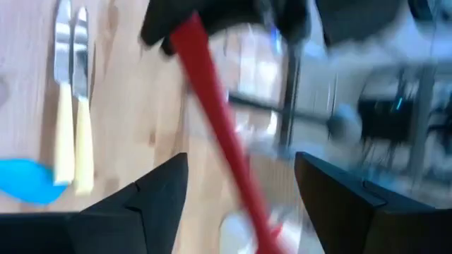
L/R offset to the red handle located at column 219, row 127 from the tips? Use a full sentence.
Measured left/right from the fingertips, the red handle located at column 219, row 127 sits 1.4 cm left.
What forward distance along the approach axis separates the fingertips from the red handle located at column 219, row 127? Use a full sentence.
The approach-axis offset between the TCP and the red handle located at column 219, row 127 is 3.2 cm.
